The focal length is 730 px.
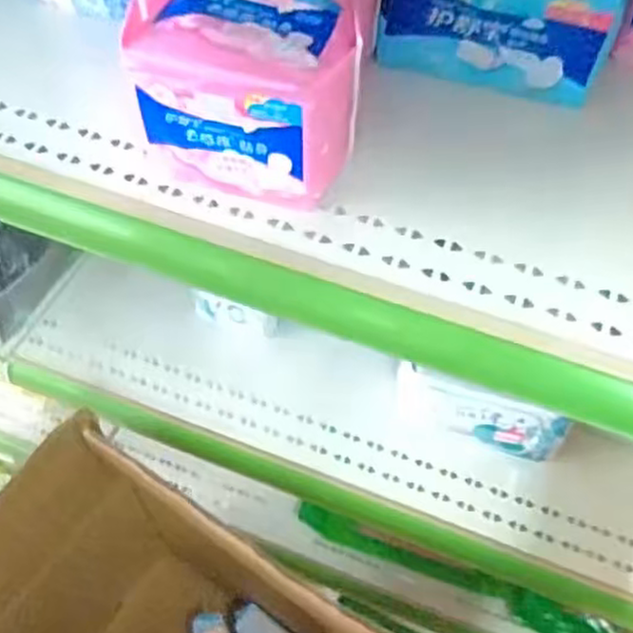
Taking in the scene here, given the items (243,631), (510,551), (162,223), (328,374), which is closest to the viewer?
(162,223)

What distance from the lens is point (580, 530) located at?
660 mm

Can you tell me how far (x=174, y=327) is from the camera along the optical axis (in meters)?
0.783

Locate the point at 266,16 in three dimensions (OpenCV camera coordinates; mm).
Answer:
(-28, -168, 417)

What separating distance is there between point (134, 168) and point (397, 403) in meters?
0.367

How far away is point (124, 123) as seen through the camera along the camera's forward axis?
50.5cm

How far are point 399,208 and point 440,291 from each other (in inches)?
2.62

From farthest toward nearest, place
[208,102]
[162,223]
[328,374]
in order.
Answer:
[328,374], [162,223], [208,102]

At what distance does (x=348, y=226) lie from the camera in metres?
0.451

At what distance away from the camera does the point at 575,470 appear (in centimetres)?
68.2

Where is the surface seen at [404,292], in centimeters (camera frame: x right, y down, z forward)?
(5.1, -1.4, 42.5)

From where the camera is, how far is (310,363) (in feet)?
2.489

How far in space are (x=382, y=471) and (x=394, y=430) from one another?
44 millimetres

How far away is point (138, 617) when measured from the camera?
99.7 cm

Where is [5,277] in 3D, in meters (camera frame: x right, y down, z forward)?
(-0.321, -0.040, 0.765)

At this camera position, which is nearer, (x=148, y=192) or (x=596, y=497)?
(x=148, y=192)

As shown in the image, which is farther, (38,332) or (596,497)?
(38,332)

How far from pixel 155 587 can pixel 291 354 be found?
0.465 meters

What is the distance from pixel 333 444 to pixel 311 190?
0.335 m

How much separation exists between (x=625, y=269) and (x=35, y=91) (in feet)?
1.347

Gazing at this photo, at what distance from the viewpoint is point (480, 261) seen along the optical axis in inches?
17.03

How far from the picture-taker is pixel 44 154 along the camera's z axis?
48.6 centimetres

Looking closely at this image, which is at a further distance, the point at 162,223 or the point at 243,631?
the point at 243,631
